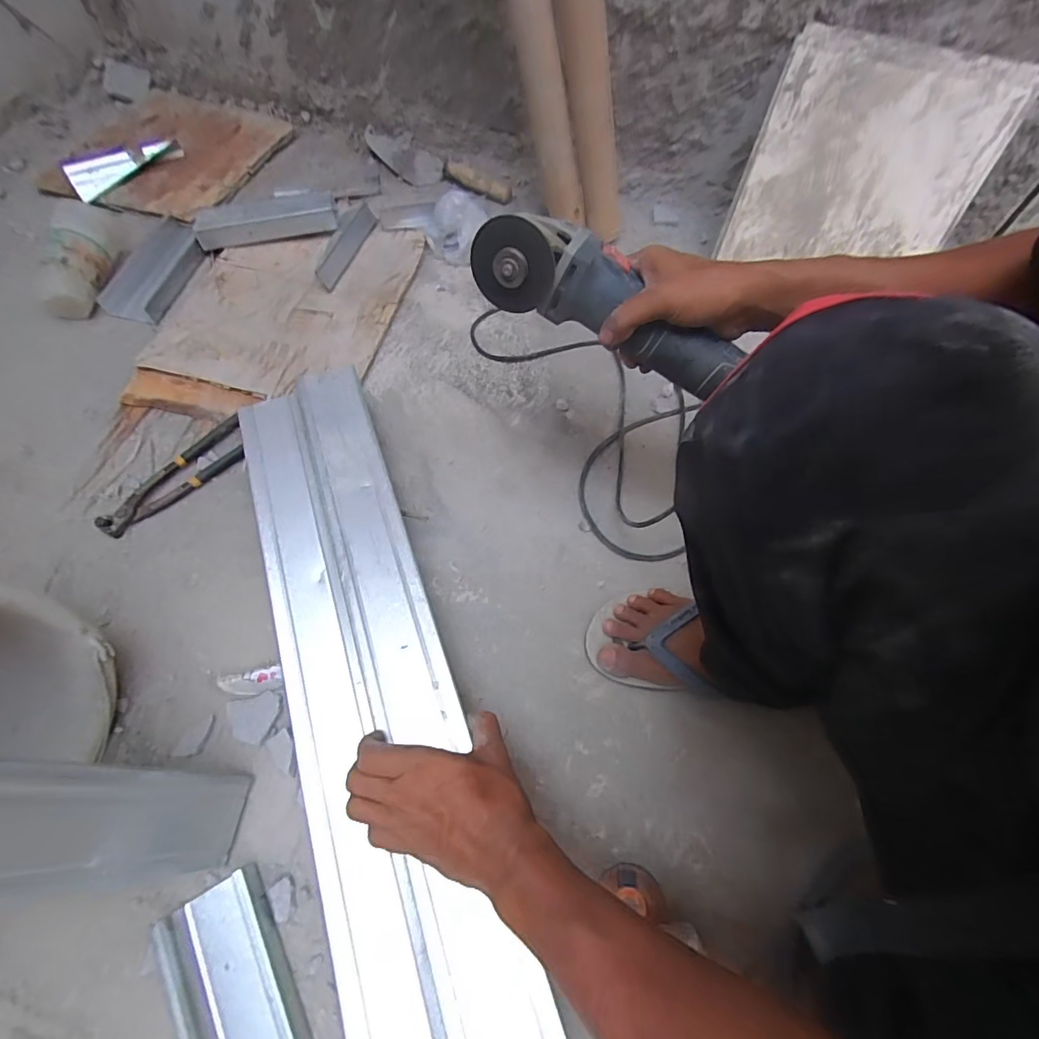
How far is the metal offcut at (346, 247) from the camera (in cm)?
80.2
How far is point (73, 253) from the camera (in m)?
0.694
